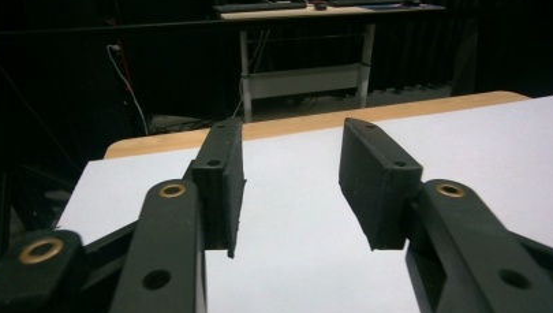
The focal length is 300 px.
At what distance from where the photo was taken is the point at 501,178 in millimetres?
340

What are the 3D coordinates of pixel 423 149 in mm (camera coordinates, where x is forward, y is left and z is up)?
(402, -199, 9)

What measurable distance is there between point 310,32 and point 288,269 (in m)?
2.086

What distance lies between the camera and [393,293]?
216 mm

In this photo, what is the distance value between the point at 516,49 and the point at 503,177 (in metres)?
1.134

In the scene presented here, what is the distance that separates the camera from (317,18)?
47.22 inches

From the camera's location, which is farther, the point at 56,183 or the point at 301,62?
the point at 301,62

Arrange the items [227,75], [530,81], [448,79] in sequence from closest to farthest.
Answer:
[530,81] < [227,75] < [448,79]

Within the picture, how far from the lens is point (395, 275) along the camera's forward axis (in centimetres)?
22.9

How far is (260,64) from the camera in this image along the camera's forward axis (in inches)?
83.84

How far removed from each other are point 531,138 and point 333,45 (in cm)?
188.9

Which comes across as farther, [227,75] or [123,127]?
[227,75]

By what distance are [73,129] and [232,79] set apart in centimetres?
97.0

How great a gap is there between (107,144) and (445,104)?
1.424 meters

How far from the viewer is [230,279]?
9.00 inches

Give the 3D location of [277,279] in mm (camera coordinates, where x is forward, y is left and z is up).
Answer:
(228, -1, -95)

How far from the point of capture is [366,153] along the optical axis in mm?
94

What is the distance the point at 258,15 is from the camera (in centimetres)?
133.9

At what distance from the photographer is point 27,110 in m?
1.137

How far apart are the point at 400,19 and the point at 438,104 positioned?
83.8 cm

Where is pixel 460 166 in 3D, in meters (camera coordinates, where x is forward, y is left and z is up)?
(0.364, -0.225, -0.012)

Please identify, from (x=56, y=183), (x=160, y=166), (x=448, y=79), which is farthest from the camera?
(x=448, y=79)

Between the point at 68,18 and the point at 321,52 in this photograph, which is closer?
the point at 68,18
